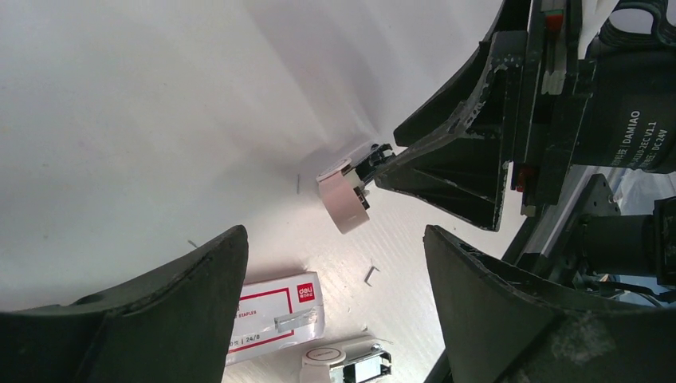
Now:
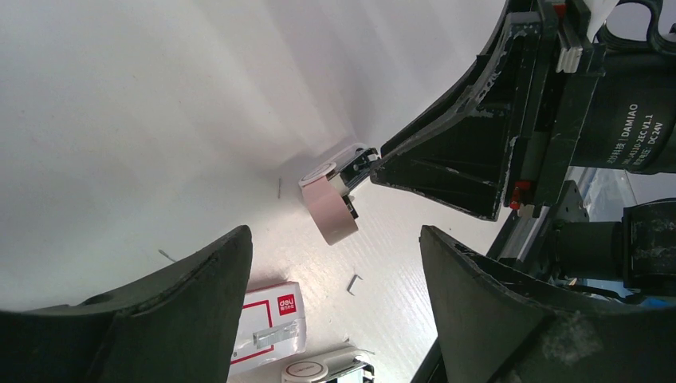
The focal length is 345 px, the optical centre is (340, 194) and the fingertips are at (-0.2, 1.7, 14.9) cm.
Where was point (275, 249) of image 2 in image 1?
[295, 241]
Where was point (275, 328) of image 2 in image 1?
[295, 314]
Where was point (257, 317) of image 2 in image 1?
[278, 304]
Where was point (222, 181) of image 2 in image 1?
[243, 177]
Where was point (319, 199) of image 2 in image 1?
[332, 194]
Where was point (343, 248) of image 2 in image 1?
[360, 241]
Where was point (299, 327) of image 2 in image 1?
[317, 314]
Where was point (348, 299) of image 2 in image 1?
[366, 290]
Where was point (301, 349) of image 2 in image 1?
[320, 334]
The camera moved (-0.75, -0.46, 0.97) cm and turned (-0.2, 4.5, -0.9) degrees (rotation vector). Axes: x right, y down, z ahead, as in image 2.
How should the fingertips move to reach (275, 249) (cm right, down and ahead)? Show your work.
Same point in image 1: (295, 241)
Lens distortion: small, but the point shifts too little to triangulate reliably
Depth by eye: about 20.3 cm
Right of the camera = (x - centre x) * depth / focal length = (275 - 340) * 20.3 / 345 = -3.8 cm
Down from the camera = (y - centre y) * depth / focal length = (249 - 194) * 20.3 / 345 = 3.2 cm
Offset = (right, down, depth) - fingertips = (-3.8, 3.2, 20.3) - (-0.2, 1.7, 14.9) = (-3.6, 1.5, 5.4) cm
If I closed now, would that point be between the fingertips? no
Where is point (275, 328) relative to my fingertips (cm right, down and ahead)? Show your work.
Same point in image 1: (295, 314)
Lens distortion: small
Corrected for the turn = (295, 314) rotated by (0.2, -4.5, 0.9) degrees = (265, 313)
Disparity in y = 313 - 328 = -15 px
Pixels from centre = 313 - 194 = 119 px
Depth = (focal length * move down - pixels from centre * move ahead) / disparity = (345 * (-0.46) - 119 * 0.97) / (-15) = (-158.7 - 115.43) / (-15) = -274.13 / (-15) = 18.3 cm
Right of the camera = (x - centre x) * depth / focal length = (275 - 340) * 18.3 / 345 = -3.4 cm
Down from the camera = (y - centre y) * depth / focal length = (328 - 194) * 18.3 / 345 = 7.1 cm
Offset = (right, down, depth) - fingertips = (-3.4, 7.1, 18.3) - (-0.2, 1.7, 14.9) = (-3.2, 5.4, 3.4) cm
If I closed now, would that point be between the fingertips? no
